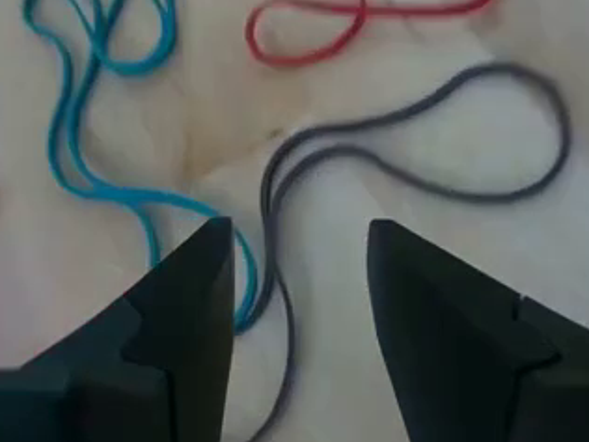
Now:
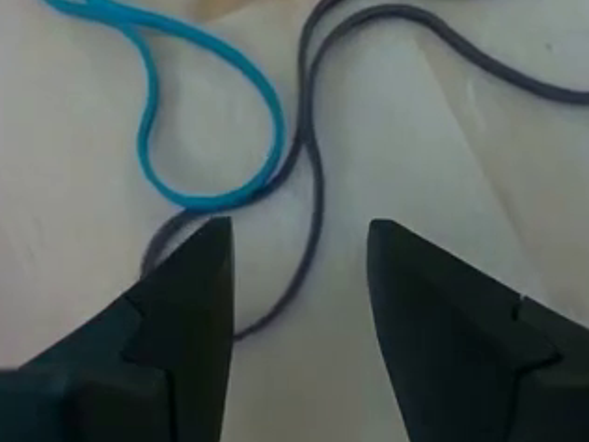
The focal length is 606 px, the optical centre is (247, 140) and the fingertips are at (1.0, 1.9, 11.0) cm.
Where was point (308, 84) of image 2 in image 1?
[272, 228]
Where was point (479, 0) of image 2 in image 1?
[405, 127]
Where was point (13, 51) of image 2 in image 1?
[51, 236]
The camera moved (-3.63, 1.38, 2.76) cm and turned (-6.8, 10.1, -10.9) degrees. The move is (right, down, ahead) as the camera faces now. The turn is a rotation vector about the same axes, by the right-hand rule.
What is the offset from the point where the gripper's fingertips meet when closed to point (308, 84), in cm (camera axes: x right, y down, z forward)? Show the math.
Same point in image 1: (272, 228)
Lens distortion: small
With the camera's turn undone = (272, 228) rotated by (6.8, -10.1, 10.9) degrees = (155, 149)
Shift in x = 155 - 308 = -153 px
Pixels from centre = 155 - 247 = -92 px
Depth = (focal length · move right - pixels from centre · move ahead) / shift = (606 · (-3.63) - (-92) · 2.76) / (-153) = (-2199.78 - (-253.92)) / (-153) = -1945.86 / (-153) = 12.7 cm
Right of the camera = (x - centre x) · depth / focal length = (308 - 247) · 12.7 / 606 = 1.3 cm
Down from the camera = (y - centre y) · depth / focal length = (84 - 140) · 12.7 / 606 = -1.2 cm
Offset = (right, down, depth) - fingertips = (1.3, -1.2, 12.7) - (1.0, 1.9, 11.0) = (0.3, -3.1, 1.7) cm
Would the fingertips close on that exact spot? no
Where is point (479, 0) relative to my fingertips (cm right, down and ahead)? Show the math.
Same point in image 1: (405, 127)
Lens distortion: small
With the camera's turn undone = (405, 127) rotated by (6.8, -10.1, 10.9) degrees = (302, 76)
Shift in x = 302 - 479 = -177 px
Pixels from centre = 302 - 247 = 55 px
Depth = (focal length · move right - pixels from centre · move ahead) / shift = (606 · (-3.63) - 55 · 2.76) / (-177) = (-2199.78 - 151.8) / (-177) = -2351.58 / (-177) = 13.3 cm
Right of the camera = (x - centre x) · depth / focal length = (479 - 247) · 13.3 / 606 = 5.1 cm
Down from the camera = (y - centre y) · depth / focal length = (0 - 140) · 13.3 / 606 = -3.1 cm
Offset = (right, down, depth) - fingertips = (5.1, -3.1, 13.3) - (1.0, 1.9, 11.0) = (4.1, -5.0, 2.3) cm
Would the fingertips close on that exact spot? no
